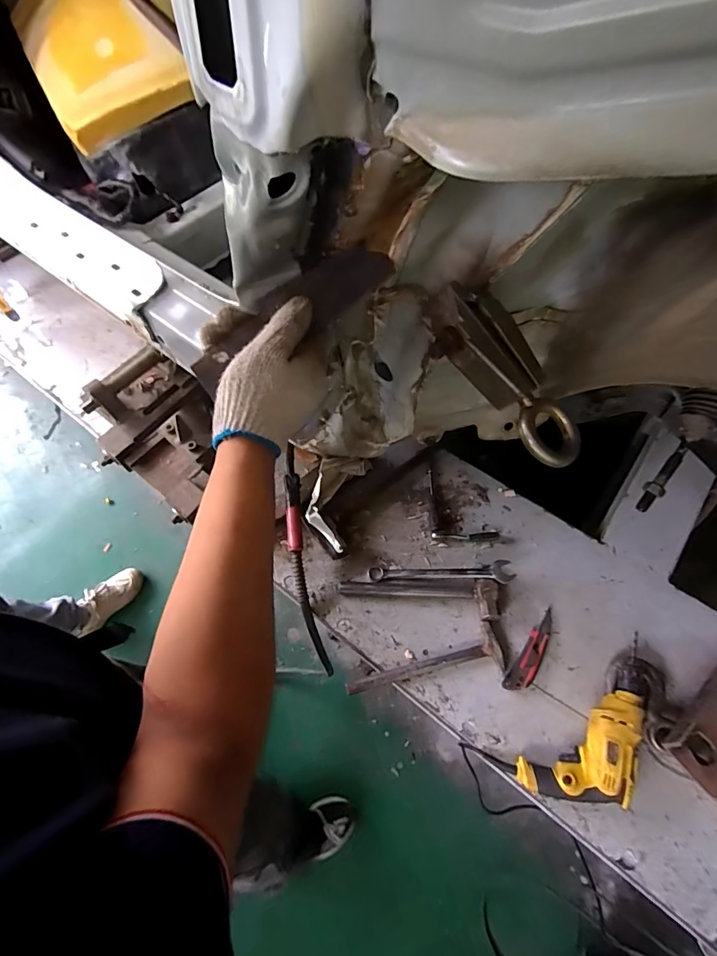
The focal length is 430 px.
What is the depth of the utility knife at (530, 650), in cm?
83.2
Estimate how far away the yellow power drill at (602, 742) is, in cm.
74.3
